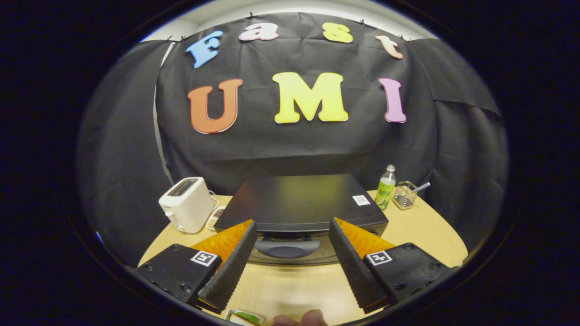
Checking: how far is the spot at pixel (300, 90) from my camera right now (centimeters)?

58.9 centimeters

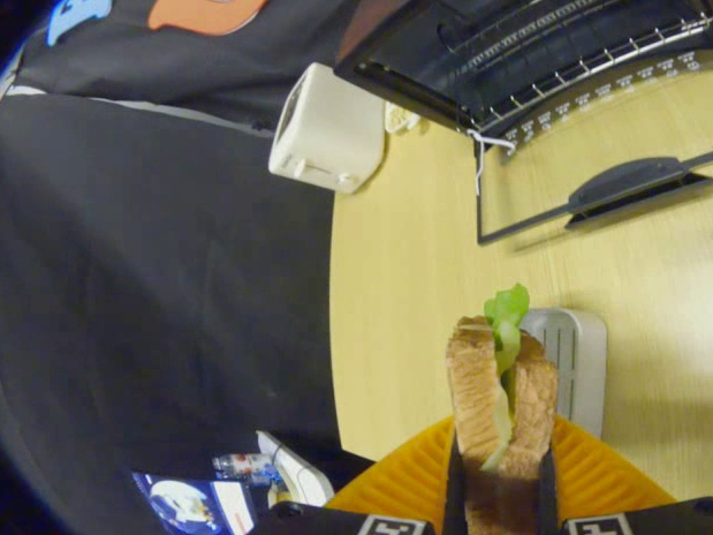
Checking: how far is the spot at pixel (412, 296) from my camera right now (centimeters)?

43.0 centimeters

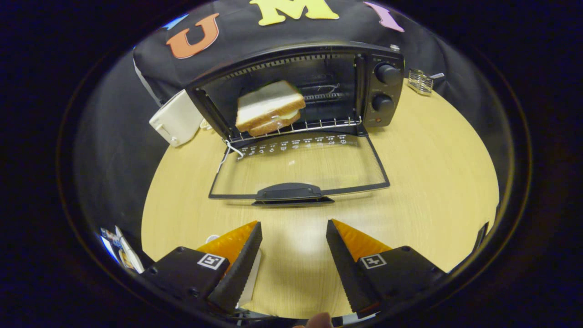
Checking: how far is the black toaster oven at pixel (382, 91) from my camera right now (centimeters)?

16.1 centimeters

